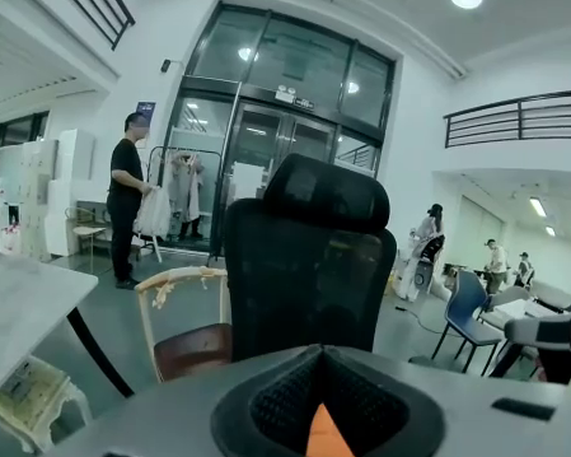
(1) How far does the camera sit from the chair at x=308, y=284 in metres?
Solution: Roughly 0.49m.
